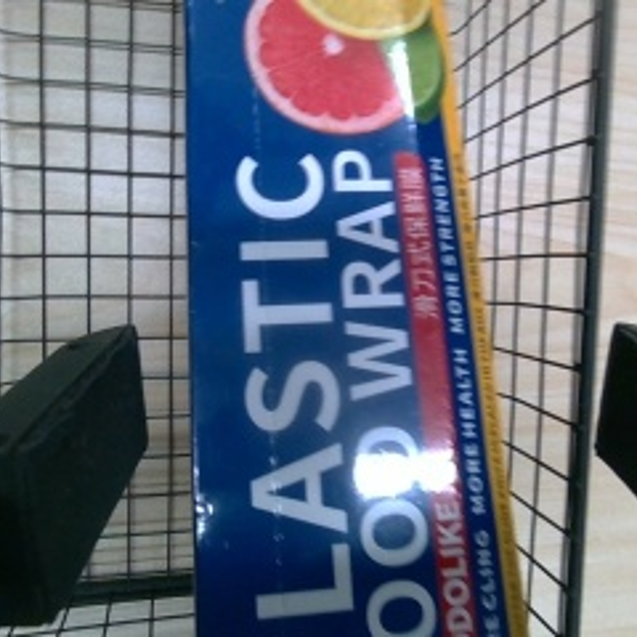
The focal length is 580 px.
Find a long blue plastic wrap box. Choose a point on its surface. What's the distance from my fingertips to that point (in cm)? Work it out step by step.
Where the fingertips would meet: pixel (365, 357), depth ≈ 11.4 cm
Long blue plastic wrap box: pixel (338, 330), depth ≈ 8.7 cm
Forward = object depth − fingertip depth = 8.7 − 11.4 = -2.7 cm
Right of the fingertips ≈ -0.6 cm
Down from the fingertips ≈ -0.6 cm
Straight-line distance = √(forward² + right² + down²) = √((-2.7)² + (-0.6)² + (-0.6)²) = 2.8 cm
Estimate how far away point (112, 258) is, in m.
0.183
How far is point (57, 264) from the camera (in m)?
0.179
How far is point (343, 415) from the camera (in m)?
0.085
